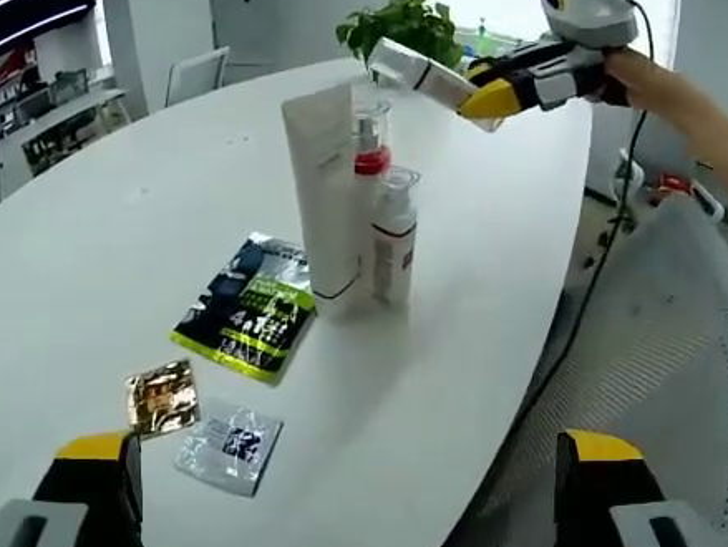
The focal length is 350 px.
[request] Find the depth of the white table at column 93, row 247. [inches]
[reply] 15.1 in
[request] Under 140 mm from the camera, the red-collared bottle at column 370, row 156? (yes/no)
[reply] No
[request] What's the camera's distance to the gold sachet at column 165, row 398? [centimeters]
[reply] 23.6 cm
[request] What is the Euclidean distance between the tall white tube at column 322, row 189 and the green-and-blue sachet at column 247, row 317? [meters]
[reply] 0.145 m
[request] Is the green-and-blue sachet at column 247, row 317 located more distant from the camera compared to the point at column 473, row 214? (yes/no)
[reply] No
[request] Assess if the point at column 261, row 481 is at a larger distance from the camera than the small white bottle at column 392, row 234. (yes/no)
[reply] No
